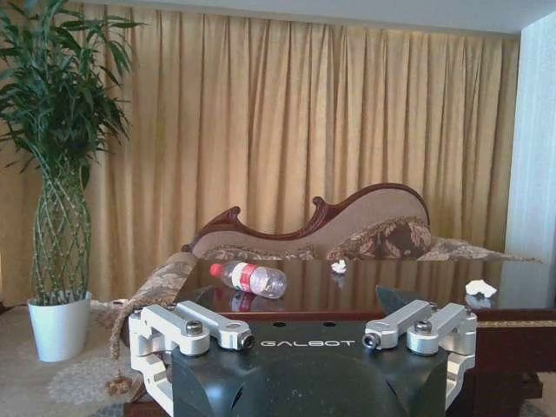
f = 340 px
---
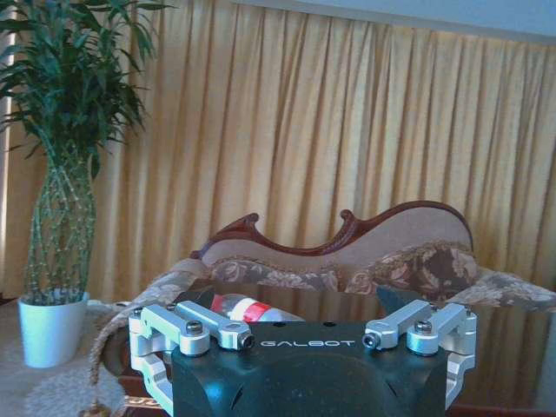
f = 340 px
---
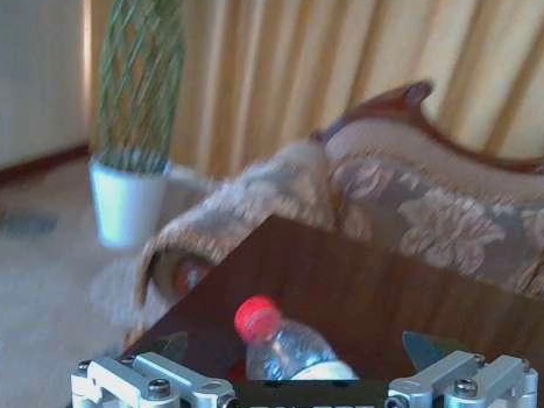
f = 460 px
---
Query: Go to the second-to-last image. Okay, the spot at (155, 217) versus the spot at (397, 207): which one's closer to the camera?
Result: the spot at (397, 207)
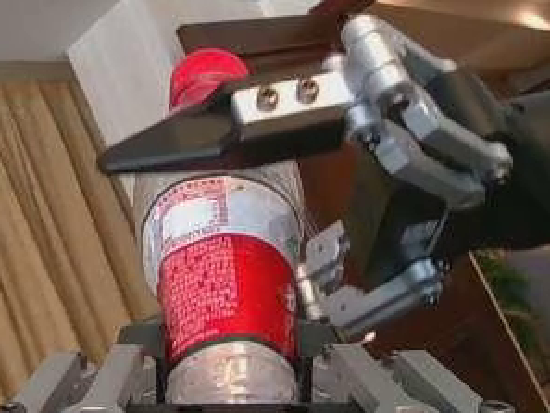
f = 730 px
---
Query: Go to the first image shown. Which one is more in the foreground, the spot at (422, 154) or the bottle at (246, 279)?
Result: I'd say the bottle at (246, 279).
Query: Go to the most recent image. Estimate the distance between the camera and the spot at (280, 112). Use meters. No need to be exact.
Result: It's about 0.2 m away.
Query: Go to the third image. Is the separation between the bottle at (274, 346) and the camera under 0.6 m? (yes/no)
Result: yes
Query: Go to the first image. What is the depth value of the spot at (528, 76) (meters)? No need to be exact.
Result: Around 2.5 m.
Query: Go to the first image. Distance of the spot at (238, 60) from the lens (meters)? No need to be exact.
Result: Depth: 2.7 m.
